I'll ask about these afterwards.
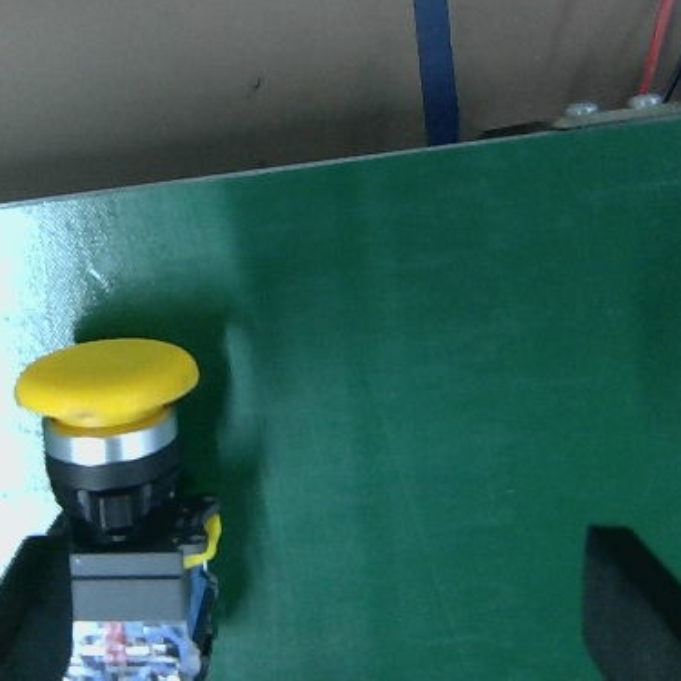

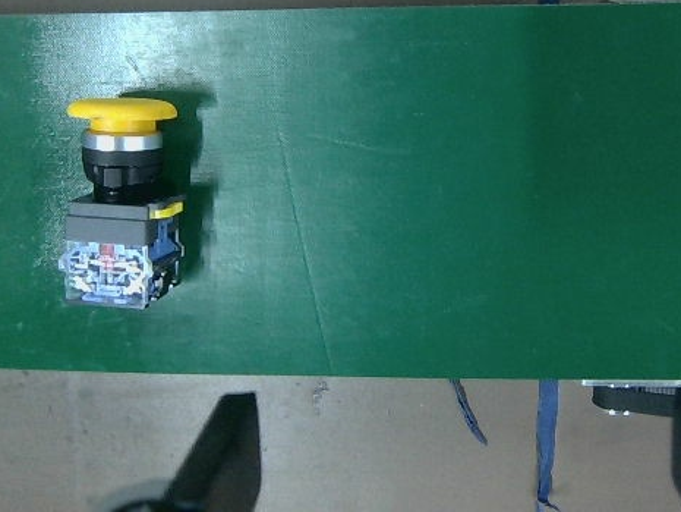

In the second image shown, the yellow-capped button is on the left.
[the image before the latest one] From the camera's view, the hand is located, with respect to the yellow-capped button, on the right.
